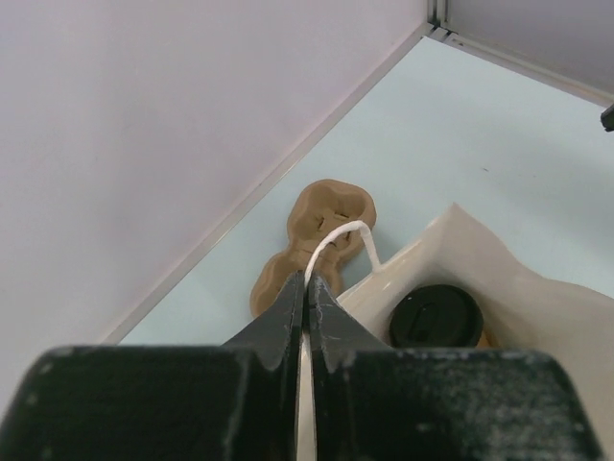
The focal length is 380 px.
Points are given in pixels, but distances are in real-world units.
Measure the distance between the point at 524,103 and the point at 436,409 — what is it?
0.636m

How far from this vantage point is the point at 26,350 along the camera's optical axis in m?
0.491

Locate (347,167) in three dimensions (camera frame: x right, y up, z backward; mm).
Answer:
(58, 102, -584)

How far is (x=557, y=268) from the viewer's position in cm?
44.9

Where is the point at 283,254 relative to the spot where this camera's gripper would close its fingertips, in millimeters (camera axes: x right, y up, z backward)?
(-32, -10, -330)

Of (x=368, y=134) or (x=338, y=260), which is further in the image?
(x=368, y=134)

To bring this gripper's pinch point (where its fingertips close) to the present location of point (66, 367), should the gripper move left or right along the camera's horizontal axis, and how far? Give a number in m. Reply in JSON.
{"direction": "left", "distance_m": 0.020}

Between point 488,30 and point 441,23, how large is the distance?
86 mm

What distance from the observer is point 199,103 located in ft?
1.506

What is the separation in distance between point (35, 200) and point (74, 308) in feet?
0.605

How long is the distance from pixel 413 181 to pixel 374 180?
0.184ft

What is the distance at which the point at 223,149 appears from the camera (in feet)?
1.735

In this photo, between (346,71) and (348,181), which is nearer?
(348,181)

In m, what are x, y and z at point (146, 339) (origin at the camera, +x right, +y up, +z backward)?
(-0.245, -0.158, -0.556)

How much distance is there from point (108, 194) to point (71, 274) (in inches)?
4.71

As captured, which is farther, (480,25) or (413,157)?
(480,25)

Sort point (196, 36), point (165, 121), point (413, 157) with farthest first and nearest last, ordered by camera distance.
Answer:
point (413, 157), point (165, 121), point (196, 36)

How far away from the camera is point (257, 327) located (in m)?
0.088

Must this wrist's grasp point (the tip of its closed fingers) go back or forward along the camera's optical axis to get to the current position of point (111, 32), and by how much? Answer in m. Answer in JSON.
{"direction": "forward", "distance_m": 0.200}

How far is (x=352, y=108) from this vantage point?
0.637 metres

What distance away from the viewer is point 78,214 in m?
0.432

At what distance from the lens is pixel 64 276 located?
467mm

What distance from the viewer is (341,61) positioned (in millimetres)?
596

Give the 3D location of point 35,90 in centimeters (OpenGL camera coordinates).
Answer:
(-24.8, 12.8, -33.4)

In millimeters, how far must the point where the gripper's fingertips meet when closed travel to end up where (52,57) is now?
337

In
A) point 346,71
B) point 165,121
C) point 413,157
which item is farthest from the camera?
point 346,71

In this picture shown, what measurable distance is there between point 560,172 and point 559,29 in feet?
0.790
